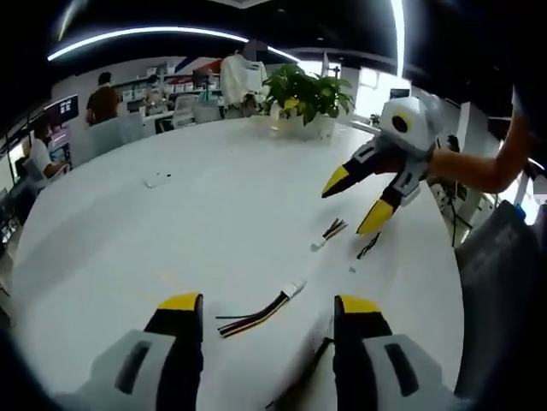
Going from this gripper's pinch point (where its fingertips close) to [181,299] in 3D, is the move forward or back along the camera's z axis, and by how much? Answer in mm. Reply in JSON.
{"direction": "back", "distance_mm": 32}

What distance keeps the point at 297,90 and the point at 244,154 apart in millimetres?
353

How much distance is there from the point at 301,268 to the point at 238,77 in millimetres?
1465

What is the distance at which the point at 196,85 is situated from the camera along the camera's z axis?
10.251 feet

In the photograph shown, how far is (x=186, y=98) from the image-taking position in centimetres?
215.4

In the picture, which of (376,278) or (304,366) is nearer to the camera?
(304,366)

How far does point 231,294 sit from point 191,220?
125mm

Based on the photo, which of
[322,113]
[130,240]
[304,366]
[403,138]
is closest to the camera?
[304,366]

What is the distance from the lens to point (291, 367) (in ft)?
0.326

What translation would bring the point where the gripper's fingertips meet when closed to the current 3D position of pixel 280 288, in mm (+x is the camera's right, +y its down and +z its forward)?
(11, 22, 37)

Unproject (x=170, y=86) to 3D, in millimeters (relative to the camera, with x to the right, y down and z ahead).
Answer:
(-2981, -3747, 3695)

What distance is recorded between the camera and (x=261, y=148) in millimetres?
526

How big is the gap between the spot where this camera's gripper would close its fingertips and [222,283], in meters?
0.059

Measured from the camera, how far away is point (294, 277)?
0.567 ft

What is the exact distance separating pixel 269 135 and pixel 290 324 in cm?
69.4

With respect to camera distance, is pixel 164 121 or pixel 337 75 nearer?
pixel 337 75

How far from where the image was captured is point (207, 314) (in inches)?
5.17

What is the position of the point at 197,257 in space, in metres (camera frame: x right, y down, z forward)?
(-0.082, 0.048, 0.182)

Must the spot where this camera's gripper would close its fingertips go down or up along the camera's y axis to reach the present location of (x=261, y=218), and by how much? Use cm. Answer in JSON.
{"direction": "up", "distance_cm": 4.3}

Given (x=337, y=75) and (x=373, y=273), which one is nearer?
(x=373, y=273)

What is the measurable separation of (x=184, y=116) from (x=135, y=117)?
1.969 meters

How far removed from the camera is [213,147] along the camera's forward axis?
1.674ft

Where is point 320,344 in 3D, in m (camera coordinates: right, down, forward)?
(0.041, 0.108, 0.116)

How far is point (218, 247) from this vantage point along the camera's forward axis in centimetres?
19.6

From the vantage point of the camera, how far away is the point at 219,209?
10.11 inches

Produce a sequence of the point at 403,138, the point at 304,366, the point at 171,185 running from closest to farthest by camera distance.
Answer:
1. the point at 304,366
2. the point at 403,138
3. the point at 171,185

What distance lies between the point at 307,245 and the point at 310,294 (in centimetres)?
6.7
